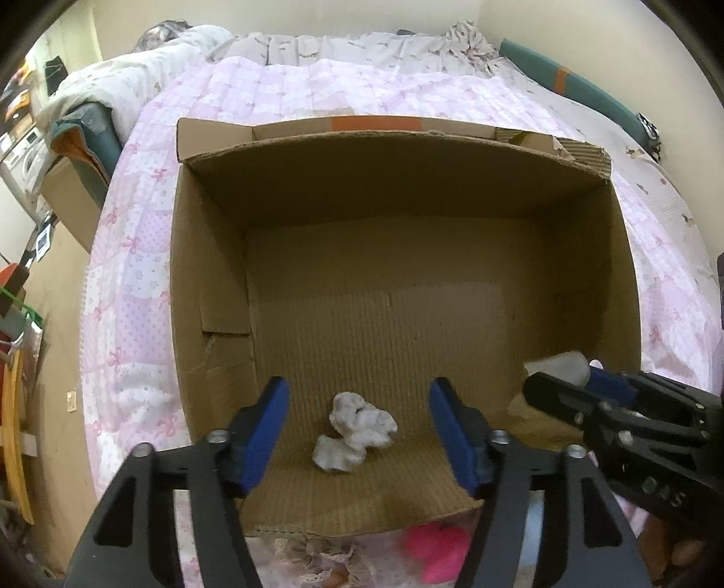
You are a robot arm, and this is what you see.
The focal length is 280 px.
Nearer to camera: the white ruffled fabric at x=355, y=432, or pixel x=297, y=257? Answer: white ruffled fabric at x=355, y=432
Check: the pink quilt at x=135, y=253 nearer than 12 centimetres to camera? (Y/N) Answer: N
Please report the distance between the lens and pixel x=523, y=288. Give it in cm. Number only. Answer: 21.4
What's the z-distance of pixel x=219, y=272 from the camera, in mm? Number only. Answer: 142
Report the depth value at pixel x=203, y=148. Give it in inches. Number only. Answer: 4.7
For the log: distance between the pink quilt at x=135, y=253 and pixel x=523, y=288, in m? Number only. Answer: 0.386
